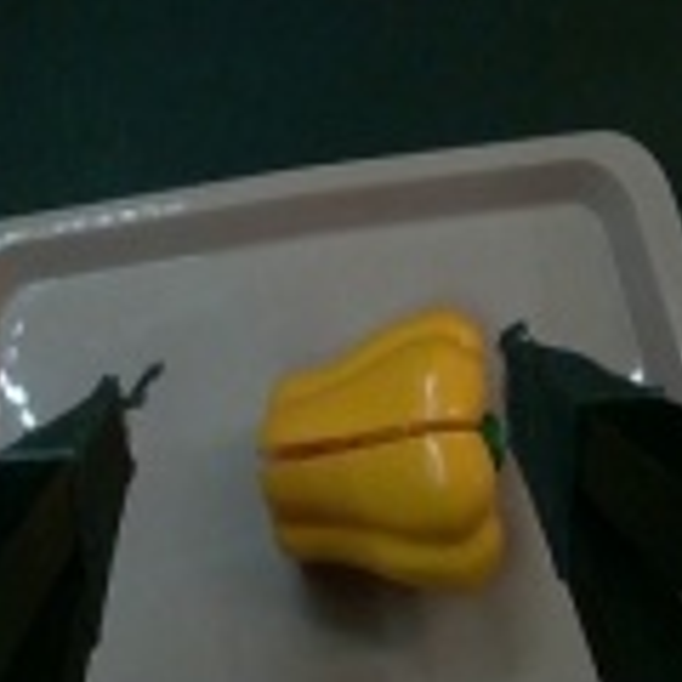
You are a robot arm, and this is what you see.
Q1. How far from the camera would you say point column 161, row 679 is in millimeters? A rough figure will do. Number only.
A1. 232

Q2. How far back from the lens is point column 196, row 315 in millimeters? A rough figure will do. Number only.
A2. 253

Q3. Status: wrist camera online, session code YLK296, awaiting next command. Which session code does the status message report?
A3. The session code is YLK296.

Q4. The spot at column 88, row 326 to point column 161, row 679, how far in millimeters? A rough figure will do. Number only.
A4. 75

Q5. Need depth of the spot at column 88, row 326 from the camera. I need it in millimeters. A rough figure will do. Number only.
A5. 250

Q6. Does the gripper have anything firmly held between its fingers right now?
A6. No, its fingers are open and don't appear to be gripping anything.

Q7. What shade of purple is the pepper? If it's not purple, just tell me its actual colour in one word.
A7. Yellow

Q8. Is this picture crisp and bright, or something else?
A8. It is rather dim and blurry.

